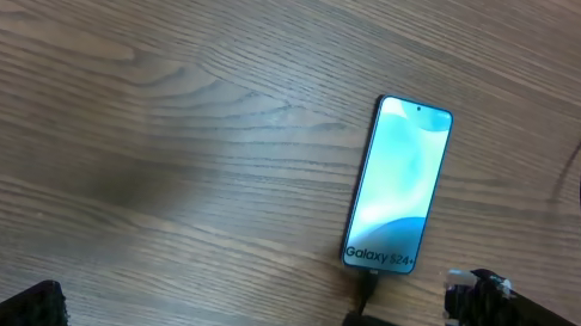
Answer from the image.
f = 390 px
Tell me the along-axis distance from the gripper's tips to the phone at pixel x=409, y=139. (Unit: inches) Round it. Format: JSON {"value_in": 10}
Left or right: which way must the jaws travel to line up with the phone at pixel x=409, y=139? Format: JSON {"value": "right"}
